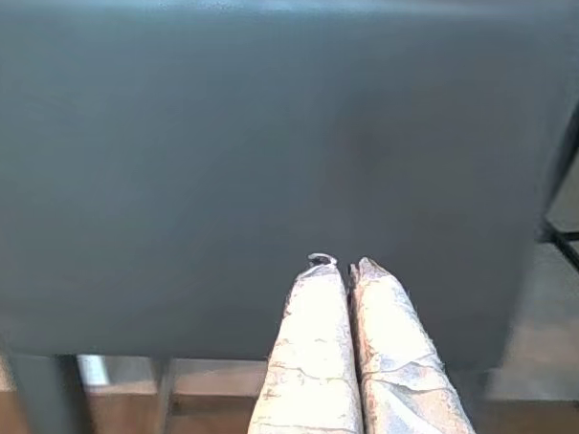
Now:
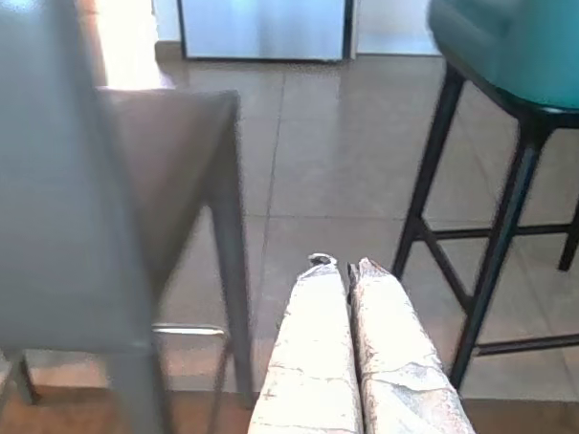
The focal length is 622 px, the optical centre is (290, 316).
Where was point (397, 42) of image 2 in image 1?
hidden
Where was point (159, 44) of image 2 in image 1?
hidden
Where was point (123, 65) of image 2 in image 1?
hidden
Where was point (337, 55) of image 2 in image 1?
hidden
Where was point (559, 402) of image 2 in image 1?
out of view
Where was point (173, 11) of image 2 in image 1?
hidden
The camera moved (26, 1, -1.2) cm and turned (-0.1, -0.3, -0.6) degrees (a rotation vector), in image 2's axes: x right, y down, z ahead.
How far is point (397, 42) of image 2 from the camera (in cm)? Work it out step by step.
In image 1: hidden, so can't triangulate
Depth ≈ 248.6 cm
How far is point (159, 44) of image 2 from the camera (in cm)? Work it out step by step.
In image 1: hidden, so can't triangulate
Depth ≈ 255.3 cm
